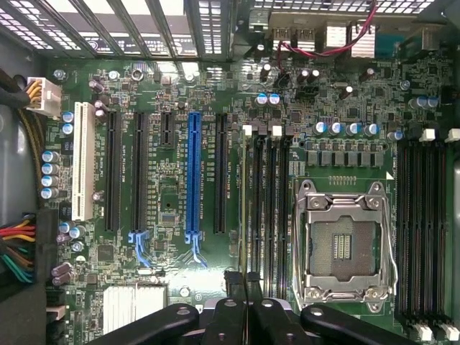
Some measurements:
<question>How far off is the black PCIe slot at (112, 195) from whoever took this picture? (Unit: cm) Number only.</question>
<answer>20.9</answer>
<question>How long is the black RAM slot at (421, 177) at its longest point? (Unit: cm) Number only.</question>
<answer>13.7</answer>
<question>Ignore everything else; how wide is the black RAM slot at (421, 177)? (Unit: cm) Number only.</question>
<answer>3.9</answer>
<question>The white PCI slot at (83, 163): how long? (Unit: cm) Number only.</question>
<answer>8.5</answer>
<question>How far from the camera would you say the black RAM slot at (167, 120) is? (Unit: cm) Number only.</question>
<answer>21.2</answer>
